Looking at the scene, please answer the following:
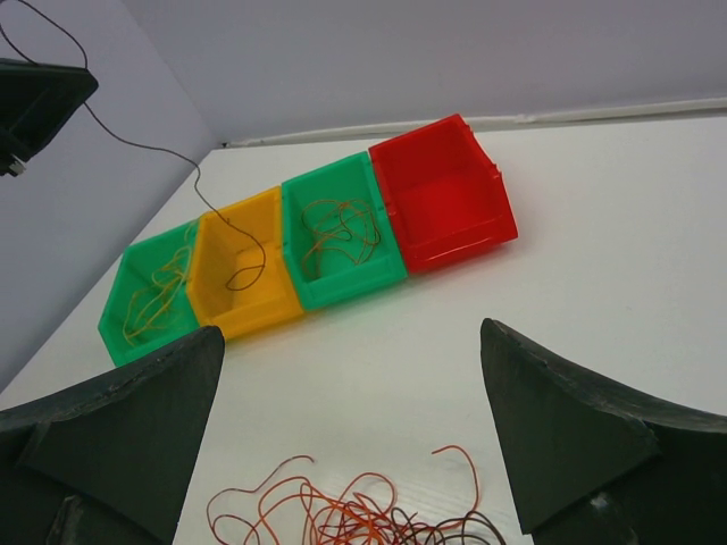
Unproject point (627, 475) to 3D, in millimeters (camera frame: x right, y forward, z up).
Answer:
(39, 66, -30)

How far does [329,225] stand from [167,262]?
0.761 ft

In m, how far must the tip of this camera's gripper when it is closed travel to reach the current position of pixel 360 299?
0.363

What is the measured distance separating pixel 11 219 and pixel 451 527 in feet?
2.333

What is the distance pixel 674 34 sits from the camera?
49.4 centimetres

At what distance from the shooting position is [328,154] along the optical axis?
742 mm

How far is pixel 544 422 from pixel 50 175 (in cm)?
80.8

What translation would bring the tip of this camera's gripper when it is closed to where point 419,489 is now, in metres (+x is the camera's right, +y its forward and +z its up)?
(0.048, 0.209, -0.153)

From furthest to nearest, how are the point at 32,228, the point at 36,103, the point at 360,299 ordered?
the point at 32,228, the point at 360,299, the point at 36,103

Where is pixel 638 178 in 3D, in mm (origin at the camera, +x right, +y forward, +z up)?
(296, 482, 105)

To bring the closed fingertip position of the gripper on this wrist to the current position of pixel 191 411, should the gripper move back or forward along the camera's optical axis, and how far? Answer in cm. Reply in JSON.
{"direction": "back", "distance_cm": 2.7}

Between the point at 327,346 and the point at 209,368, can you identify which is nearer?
the point at 209,368

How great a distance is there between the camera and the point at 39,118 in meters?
0.337

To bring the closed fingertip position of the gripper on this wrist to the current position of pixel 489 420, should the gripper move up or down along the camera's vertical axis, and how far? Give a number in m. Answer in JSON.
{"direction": "down", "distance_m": 0.102}

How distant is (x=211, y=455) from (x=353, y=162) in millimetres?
369

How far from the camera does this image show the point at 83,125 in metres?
0.715

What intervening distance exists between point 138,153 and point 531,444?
868 millimetres

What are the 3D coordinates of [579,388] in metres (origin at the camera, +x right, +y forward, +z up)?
(0.042, 0.088, -0.022)

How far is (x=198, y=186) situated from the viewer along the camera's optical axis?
0.832 metres

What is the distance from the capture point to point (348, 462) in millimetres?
393

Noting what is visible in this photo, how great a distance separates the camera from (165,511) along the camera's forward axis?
106mm

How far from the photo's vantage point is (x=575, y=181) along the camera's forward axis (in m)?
0.513

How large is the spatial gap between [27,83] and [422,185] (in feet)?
1.373

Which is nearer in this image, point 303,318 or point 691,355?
point 691,355

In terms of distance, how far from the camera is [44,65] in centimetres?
33.4

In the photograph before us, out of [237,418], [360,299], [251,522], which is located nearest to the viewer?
[251,522]

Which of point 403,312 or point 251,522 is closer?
point 251,522
